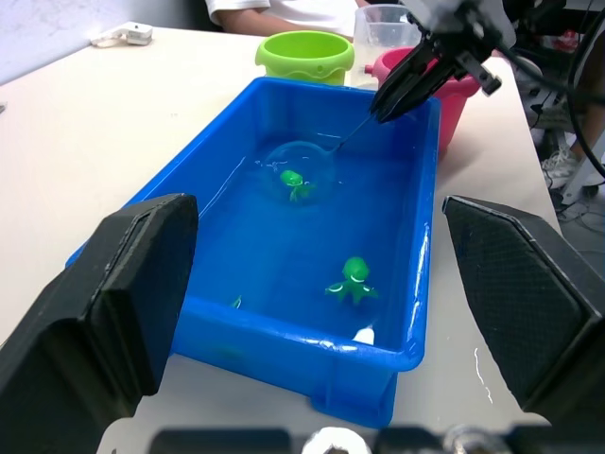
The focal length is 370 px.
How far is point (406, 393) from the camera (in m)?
0.204
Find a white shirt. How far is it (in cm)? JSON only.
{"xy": [318, 14], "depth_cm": 88.0}
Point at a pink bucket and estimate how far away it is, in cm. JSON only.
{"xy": [455, 106], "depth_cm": 33.2}
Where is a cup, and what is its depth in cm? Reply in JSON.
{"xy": [322, 47], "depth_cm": 45.4}
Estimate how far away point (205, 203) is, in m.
0.313
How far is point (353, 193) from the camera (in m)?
0.330
